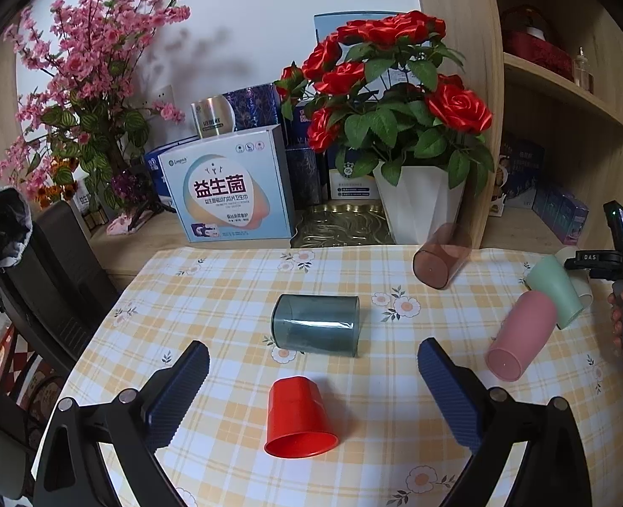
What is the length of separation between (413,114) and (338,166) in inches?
5.65

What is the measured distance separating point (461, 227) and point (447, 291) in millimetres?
122

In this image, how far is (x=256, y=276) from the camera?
1.394 feet

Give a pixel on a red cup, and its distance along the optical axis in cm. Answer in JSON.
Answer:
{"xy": [299, 417], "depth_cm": 18.2}

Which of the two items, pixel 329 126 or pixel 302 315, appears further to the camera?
pixel 329 126

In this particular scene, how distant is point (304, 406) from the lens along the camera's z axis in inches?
7.65

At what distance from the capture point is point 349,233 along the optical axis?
0.550 m

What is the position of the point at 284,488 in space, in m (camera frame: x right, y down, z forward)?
(-0.025, 0.218, 0.167)

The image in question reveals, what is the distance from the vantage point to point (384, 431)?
206mm

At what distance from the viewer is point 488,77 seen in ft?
0.788

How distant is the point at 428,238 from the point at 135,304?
0.539 metres

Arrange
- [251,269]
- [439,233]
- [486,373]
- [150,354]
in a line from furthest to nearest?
1. [251,269]
2. [439,233]
3. [150,354]
4. [486,373]

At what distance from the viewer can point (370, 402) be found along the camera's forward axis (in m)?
0.236

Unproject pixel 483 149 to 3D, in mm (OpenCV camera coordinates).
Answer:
(223, -139, 264)

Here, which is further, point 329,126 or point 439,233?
point 439,233

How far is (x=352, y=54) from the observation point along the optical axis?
0.241m

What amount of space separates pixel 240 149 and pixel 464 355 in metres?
0.492

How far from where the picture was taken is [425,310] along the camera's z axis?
0.328m
